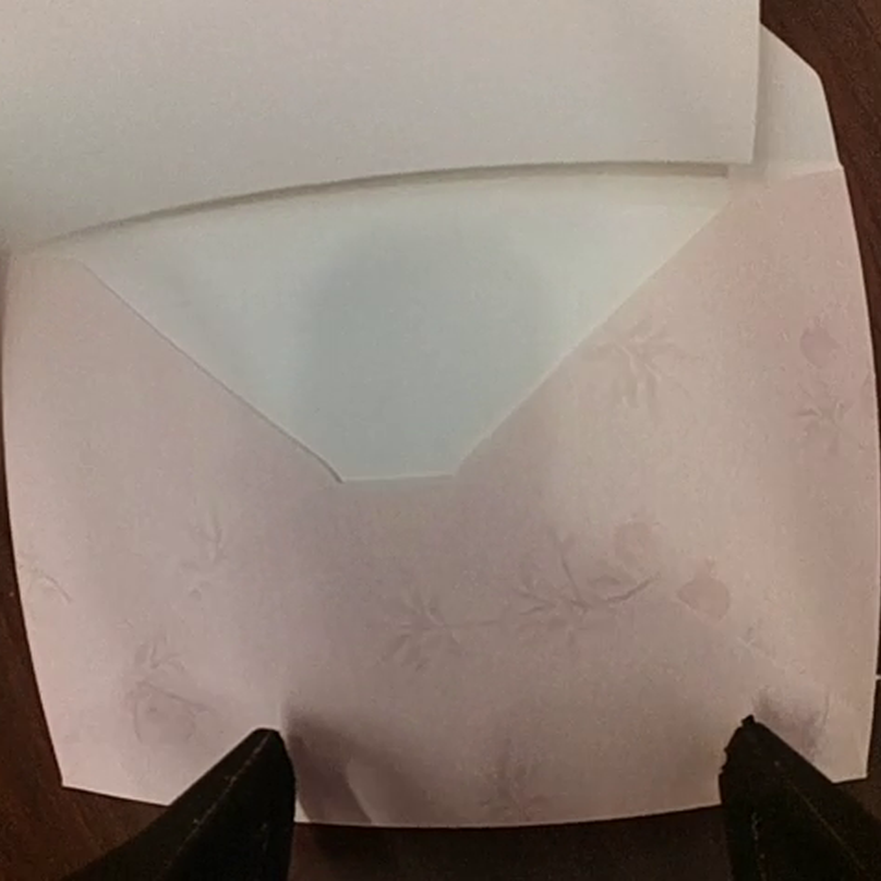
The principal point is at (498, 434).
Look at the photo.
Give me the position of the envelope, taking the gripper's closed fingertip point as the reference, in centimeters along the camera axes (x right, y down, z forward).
[-0.7, -4.8, 0.3]
